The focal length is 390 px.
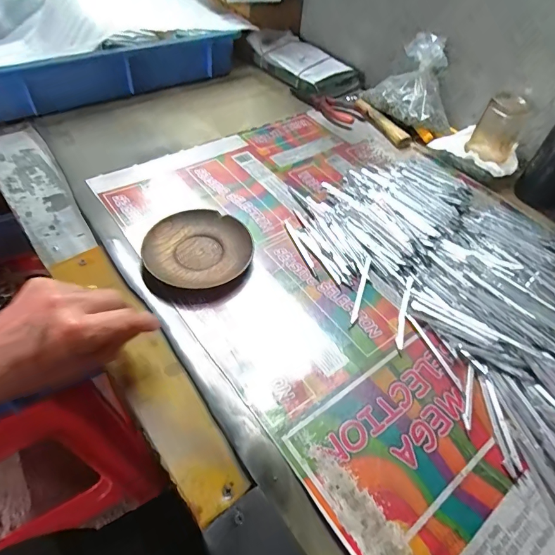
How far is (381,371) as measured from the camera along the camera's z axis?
14.04 inches

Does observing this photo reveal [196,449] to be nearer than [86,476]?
Yes

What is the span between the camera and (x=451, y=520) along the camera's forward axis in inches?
11.21

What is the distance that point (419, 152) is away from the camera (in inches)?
23.55

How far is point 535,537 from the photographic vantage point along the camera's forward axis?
28.2cm

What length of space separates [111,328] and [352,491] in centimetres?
21.4

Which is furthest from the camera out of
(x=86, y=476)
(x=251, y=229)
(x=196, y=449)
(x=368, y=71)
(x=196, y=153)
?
(x=86, y=476)

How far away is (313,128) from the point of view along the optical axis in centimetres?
62.5

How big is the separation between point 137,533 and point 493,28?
0.929 meters

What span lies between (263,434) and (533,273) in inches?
12.77

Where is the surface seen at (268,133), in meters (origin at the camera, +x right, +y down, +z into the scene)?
(-0.013, -0.223, 0.599)

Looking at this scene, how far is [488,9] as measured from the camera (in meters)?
0.526

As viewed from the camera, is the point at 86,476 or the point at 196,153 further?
the point at 86,476

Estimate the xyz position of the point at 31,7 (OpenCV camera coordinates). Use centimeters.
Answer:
(-41.8, -45.9, 65.6)

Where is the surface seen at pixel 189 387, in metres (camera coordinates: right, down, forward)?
(-0.076, 0.095, 0.333)

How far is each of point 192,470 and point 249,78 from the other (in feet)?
2.086

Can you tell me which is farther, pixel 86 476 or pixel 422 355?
pixel 86 476

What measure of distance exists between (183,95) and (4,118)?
0.266m

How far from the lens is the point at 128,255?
42.0 centimetres

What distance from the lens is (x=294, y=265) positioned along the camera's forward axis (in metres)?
0.433

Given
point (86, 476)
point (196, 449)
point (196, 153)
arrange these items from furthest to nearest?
point (86, 476) → point (196, 153) → point (196, 449)

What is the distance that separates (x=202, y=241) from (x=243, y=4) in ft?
1.660

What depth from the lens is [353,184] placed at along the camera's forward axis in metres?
0.524
